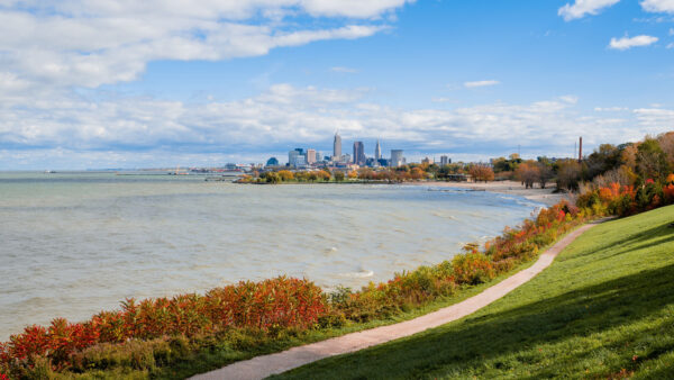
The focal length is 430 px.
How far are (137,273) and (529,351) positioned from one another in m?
27.6

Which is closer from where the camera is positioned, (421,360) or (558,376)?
(558,376)

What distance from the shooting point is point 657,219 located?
90.1 ft

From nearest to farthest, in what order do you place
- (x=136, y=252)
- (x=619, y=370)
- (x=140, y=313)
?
(x=619, y=370) → (x=140, y=313) → (x=136, y=252)

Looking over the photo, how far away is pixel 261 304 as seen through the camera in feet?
47.5

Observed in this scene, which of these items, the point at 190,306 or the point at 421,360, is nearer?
the point at 421,360

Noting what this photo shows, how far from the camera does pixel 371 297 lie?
60.9 ft

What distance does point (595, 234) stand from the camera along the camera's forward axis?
30.4 m

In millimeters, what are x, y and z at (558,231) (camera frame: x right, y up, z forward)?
(17915, -3311, 34781)

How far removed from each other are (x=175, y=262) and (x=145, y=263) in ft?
7.12

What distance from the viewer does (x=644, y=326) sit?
26.3 feet

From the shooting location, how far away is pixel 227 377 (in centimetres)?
1099

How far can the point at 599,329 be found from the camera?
8.68 metres

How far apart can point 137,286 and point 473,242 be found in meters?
29.5

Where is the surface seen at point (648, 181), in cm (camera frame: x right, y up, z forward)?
(3245, 88, 4484)

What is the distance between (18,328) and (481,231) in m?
43.0

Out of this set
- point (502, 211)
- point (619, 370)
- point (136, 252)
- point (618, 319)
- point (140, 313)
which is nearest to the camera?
point (619, 370)

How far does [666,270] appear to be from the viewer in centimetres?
1239

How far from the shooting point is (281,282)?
1589cm

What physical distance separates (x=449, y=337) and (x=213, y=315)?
754 centimetres

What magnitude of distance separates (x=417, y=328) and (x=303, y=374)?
5.67 metres

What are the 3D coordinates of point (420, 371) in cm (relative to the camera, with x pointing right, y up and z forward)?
(174, -378, 897)
